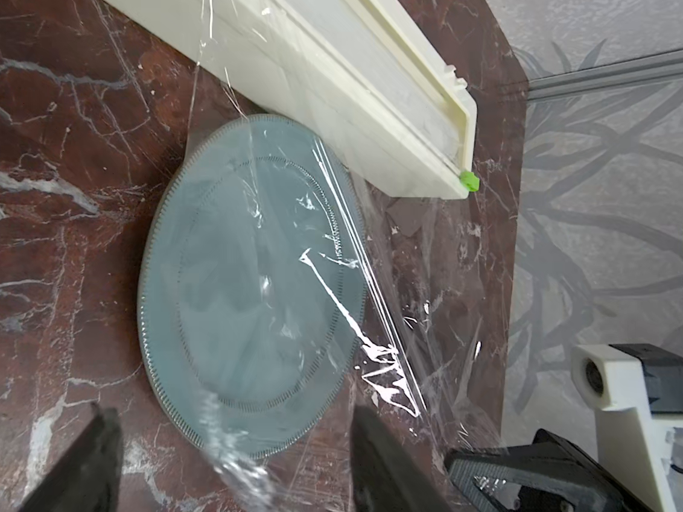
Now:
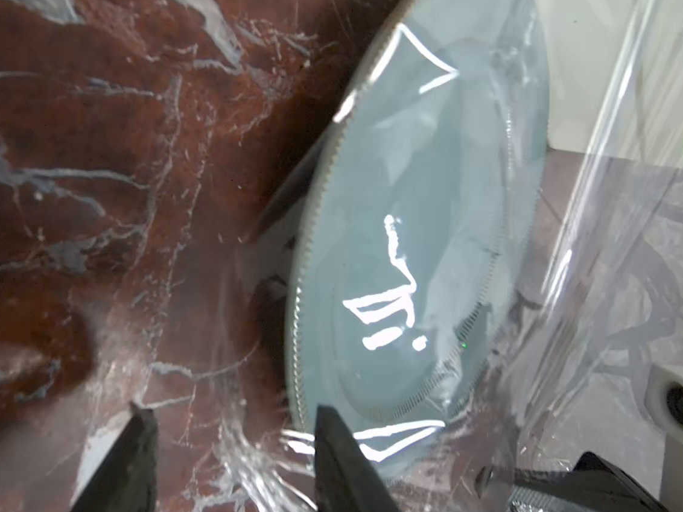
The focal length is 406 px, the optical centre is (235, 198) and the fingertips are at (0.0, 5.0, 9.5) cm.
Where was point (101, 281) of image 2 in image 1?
[31, 334]
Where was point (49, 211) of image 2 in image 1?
[0, 303]
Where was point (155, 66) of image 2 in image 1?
[48, 225]
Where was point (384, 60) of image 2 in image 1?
[180, 185]
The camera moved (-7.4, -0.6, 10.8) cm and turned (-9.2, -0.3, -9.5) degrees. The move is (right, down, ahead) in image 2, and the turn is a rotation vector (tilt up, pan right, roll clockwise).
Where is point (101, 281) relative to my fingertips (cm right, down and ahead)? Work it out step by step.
Same point in image 1: (31, 334)
Lens distortion: small
With the camera's turn undone = (31, 334) rotated by (9.2, 0.3, 9.5) degrees = (27, 231)
Disparity in x = 27 - 101 = -74 px
Pixels from centre = 27 - 235 = -208 px
Depth = (focal length · move right - pixels from centre · move ahead) / disparity = (406 · (-7.4) - (-208) · 10.8) / (-74) = (-3004.4 - (-2246.4)) / (-74) = -758 / (-74) = 10.2 cm
Right of the camera ≈ -3.3 cm
Down from the camera ≈ 1.9 cm
Offset = (right, down, depth) - fingertips = (-3.3, 1.9, 10.2) - (0.0, 5.0, 9.5) = (-3.3, -3.1, 0.7) cm
Between the fingers? no
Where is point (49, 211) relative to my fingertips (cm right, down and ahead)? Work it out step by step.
Same point in image 1: (0, 303)
Lens distortion: small
With the camera's turn undone = (0, 303) rotated by (9.2, 0.3, 9.5) degrees = (-1, 197)
Disparity in x = -1 - 49 = -50 px
Pixels from centre = -1 - 235 = -236 px
Depth = (focal length · move right - pixels from centre · move ahead) / disparity = (406 · (-7.4) - (-236) · 10.8) / (-50) = (-3004.4 - (-2548.8)) / (-50) = -455.6 / (-50) = 9.1 cm
Right of the camera = (x - centre x) · depth / focal length = (49 - 235) · 9.1 / 406 = -4.2 cm
Down from the camera = (y - centre y) · depth / focal length = (211 - 198) · 9.1 / 406 = 0.3 cm
Offset = (right, down, depth) - fingertips = (-4.2, 0.3, 9.1) - (0.0, 5.0, 9.5) = (-4.2, -4.7, -0.4) cm
Between the fingers? no
